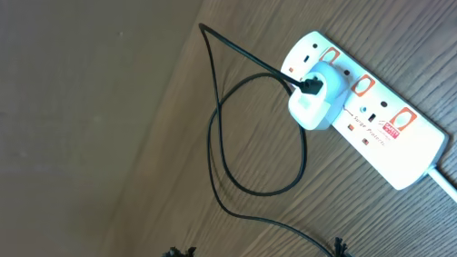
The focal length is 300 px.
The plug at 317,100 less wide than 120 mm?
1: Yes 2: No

1

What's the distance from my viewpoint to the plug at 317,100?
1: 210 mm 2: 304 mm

2

